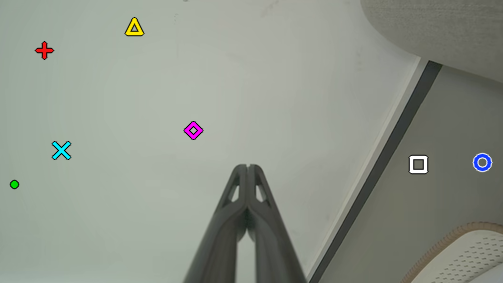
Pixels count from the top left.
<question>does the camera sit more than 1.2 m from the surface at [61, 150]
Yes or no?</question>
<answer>no</answer>
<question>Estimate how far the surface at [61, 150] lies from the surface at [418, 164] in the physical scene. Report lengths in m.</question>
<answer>0.909 m</answer>
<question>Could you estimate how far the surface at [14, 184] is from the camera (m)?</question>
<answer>0.611 m</answer>
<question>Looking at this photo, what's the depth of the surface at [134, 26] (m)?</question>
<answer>0.469 m</answer>
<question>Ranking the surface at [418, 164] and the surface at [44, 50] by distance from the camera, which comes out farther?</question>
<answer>the surface at [418, 164]</answer>
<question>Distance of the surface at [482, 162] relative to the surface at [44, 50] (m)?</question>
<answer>0.910 m</answer>
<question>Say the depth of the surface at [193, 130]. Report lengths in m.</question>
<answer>0.577 m</answer>
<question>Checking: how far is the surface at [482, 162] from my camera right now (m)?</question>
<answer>0.427 m</answer>
